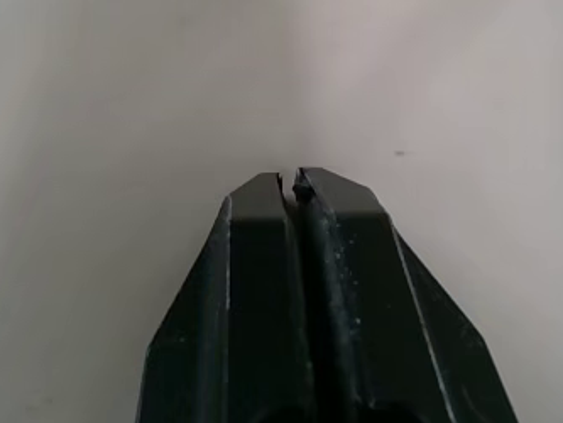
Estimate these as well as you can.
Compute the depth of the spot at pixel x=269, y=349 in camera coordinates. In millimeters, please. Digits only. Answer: 62
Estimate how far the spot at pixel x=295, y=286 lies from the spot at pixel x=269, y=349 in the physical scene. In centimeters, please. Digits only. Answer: 0.8
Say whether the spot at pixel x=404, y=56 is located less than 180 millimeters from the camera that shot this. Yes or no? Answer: Yes
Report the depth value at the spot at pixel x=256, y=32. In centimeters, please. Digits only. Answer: 11.8
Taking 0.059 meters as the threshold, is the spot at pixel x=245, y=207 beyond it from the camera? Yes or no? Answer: Yes
